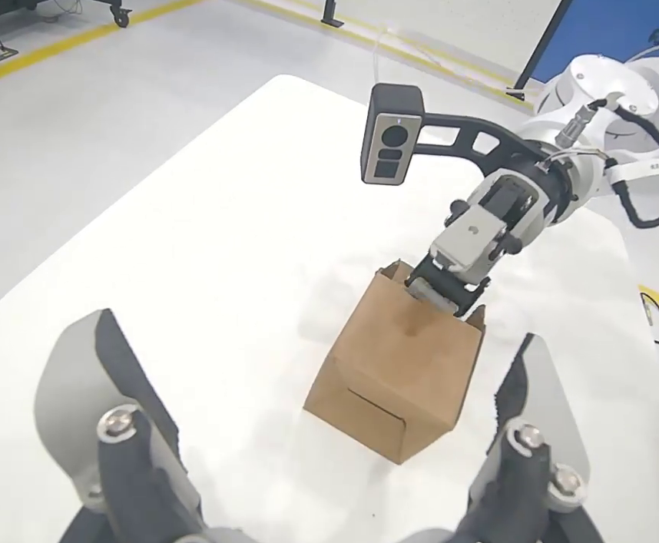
### What is the distance between the camera and the point at column 45, row 80?
1.61 metres

### What is the distance between the camera and the point at column 318, row 4?
2.84 metres

### What is the distance between the camera and the point at column 554, row 62?
2.53 metres

### What is the distance between the camera and the point at column 294, row 29?
2.63 metres

